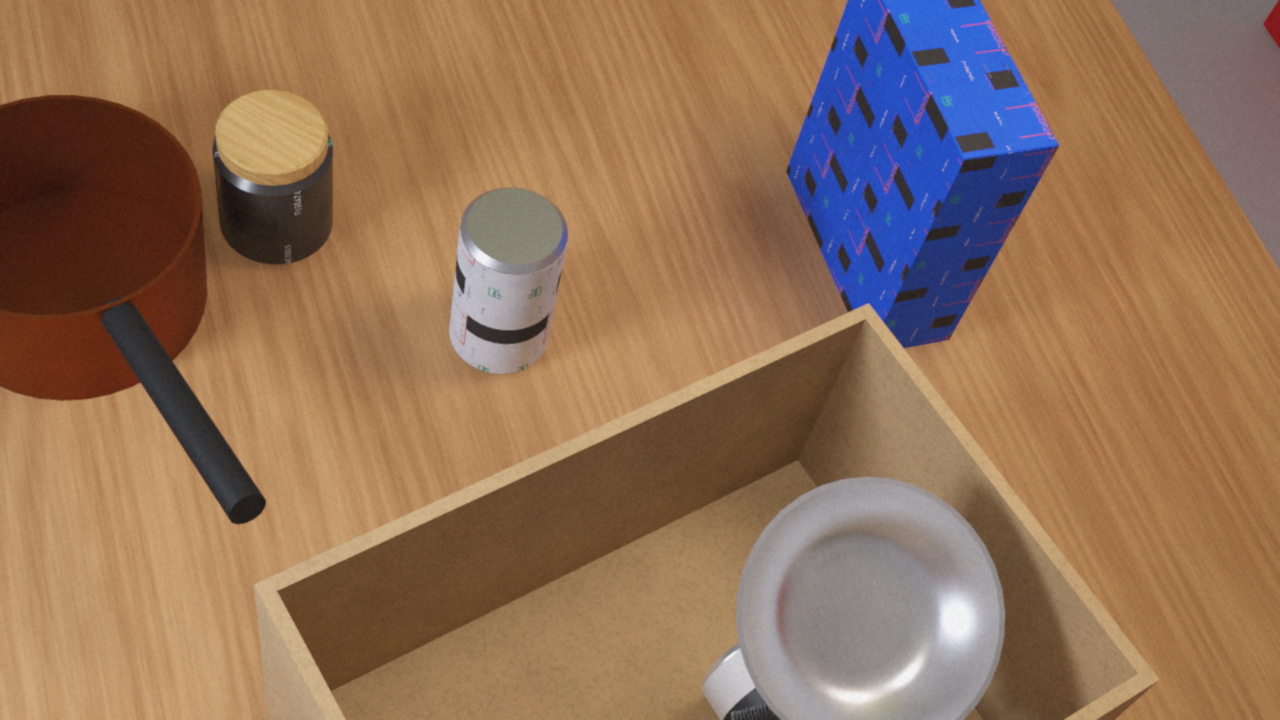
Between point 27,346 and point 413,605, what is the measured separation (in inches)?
11.11

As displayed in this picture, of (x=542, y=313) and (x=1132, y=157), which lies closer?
(x=542, y=313)

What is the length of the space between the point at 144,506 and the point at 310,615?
204 millimetres

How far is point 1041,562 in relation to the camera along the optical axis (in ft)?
2.89

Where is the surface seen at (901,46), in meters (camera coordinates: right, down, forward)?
(0.161, -0.193, 1.009)

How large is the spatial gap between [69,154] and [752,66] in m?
0.51

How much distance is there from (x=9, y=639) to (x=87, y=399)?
16.2 cm

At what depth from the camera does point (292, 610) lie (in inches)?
32.51

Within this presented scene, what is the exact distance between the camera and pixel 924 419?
928mm

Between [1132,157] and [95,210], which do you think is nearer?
[95,210]

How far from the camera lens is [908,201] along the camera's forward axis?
103.6 centimetres

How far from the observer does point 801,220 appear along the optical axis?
1193 mm

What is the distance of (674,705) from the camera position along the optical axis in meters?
0.97

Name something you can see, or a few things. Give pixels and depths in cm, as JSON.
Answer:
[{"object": "can", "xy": [506, 279], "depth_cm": 98.9}, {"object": "box", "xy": [917, 159], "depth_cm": 101.5}]

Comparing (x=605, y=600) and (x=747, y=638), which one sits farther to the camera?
(x=605, y=600)

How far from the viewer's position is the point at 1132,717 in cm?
102.0

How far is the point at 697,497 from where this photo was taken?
102.9 centimetres

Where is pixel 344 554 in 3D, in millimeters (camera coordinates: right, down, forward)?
(-146, 96, 813)
